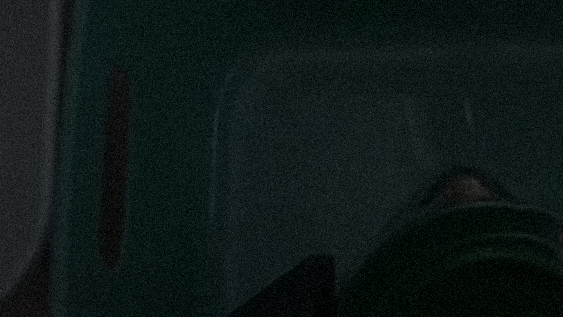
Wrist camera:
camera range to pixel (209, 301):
20.8 cm.
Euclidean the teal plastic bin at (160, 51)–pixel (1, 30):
7.9 cm.
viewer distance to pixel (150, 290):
17.7 cm.
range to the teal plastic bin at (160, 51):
18.8 cm.
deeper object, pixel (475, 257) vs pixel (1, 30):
Pixel (1, 30).
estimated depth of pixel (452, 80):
22.3 cm.
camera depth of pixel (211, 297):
20.9 cm.
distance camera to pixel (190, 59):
20.6 cm.
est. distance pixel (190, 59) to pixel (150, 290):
6.8 cm.
